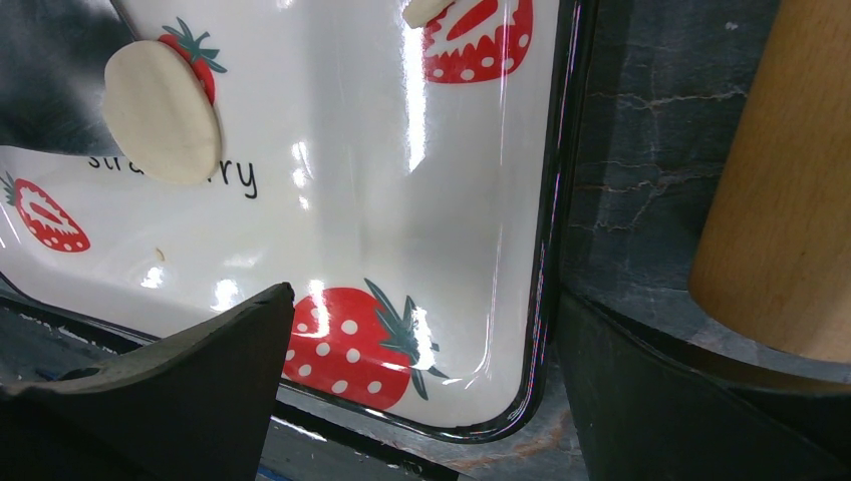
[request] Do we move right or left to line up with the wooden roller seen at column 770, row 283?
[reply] Looks like right.
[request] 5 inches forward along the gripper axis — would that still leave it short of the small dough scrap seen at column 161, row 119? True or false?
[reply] False
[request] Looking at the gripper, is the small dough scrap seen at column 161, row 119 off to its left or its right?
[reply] Going by the photo, left.
